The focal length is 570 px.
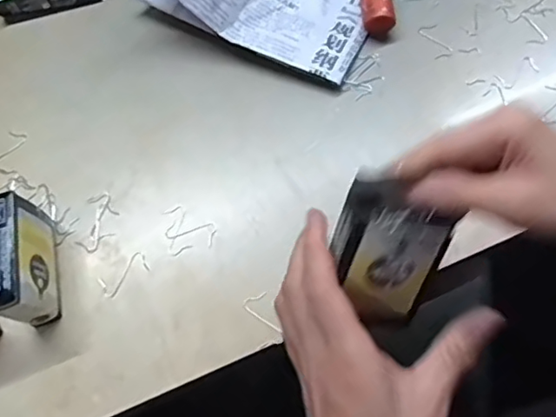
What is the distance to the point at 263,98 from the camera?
0.450 metres

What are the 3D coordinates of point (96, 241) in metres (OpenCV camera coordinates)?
(-0.126, 0.020, 0.414)

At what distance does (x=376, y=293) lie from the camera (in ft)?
1.021

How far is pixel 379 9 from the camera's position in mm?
434

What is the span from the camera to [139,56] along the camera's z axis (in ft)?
1.553

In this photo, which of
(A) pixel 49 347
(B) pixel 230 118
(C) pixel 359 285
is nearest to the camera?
(C) pixel 359 285

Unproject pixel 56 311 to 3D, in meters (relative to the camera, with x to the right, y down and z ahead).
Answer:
(-0.143, 0.065, 0.392)

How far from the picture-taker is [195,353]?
14.86 inches

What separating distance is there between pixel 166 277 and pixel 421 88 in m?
0.237

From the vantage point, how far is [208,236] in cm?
40.5

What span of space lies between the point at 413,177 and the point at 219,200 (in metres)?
0.171

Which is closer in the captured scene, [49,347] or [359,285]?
[359,285]

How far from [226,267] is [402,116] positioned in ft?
0.566

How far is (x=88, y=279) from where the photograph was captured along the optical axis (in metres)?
0.404

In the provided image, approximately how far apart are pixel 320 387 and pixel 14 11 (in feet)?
1.344

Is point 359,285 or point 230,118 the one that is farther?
point 230,118

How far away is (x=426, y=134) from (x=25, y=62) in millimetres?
333

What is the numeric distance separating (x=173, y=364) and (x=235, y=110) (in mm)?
193

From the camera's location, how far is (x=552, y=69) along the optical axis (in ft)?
1.386

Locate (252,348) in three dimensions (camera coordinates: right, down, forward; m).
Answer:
(-0.014, 0.086, 0.372)

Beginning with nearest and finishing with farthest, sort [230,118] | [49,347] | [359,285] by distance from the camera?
[359,285], [49,347], [230,118]

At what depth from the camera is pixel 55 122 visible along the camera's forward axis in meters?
0.456
